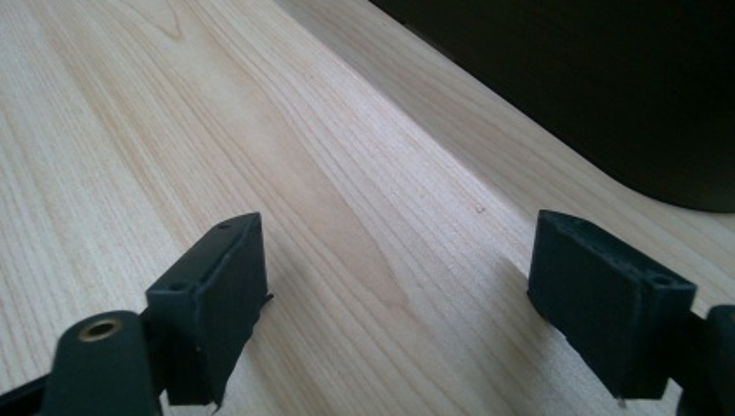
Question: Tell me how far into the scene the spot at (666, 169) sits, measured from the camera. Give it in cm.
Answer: 10.6 cm.

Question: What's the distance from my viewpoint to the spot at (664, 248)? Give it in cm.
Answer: 10.9 cm.

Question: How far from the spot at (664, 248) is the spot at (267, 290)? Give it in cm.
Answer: 11.4 cm.

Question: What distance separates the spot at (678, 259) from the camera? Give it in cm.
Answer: 10.7 cm.

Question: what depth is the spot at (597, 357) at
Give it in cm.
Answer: 6.9 cm.

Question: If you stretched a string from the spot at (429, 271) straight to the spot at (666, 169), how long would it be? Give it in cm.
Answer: 7.4 cm.

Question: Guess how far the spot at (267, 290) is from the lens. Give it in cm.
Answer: 10.2 cm.

